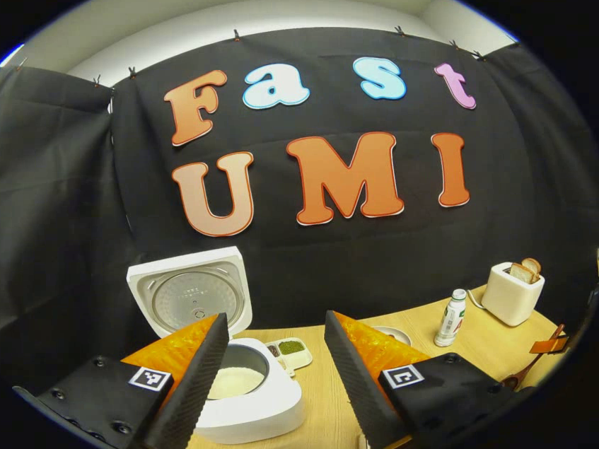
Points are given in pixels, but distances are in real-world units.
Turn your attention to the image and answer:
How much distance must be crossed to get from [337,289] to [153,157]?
971 mm

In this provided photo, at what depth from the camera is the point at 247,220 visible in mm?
767

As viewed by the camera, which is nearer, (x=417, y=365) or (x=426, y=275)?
(x=417, y=365)

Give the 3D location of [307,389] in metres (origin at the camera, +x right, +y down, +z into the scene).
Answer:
(0.035, 0.444, 0.403)

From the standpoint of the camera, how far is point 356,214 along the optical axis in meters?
0.725

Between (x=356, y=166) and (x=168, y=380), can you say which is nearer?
(x=168, y=380)

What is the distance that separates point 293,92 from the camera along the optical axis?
675 millimetres

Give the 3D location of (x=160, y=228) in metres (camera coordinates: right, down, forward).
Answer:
(-0.599, 0.016, 0.843)

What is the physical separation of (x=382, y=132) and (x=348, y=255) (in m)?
0.489

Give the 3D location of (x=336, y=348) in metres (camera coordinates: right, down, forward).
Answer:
(0.025, 0.085, 0.116)

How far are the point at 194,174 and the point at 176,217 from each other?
0.229m

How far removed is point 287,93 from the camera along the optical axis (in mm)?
677

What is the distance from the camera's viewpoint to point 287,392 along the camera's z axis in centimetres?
24.9

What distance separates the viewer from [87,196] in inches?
22.51

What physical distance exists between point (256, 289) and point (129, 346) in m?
0.619

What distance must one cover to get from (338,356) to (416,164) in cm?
75.6

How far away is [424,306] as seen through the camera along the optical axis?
695 mm

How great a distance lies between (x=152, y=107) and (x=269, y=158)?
25.44 inches

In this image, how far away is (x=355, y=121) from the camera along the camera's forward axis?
0.673 meters

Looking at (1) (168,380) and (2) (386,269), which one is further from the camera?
(2) (386,269)

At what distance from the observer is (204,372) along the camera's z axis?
3.17 inches
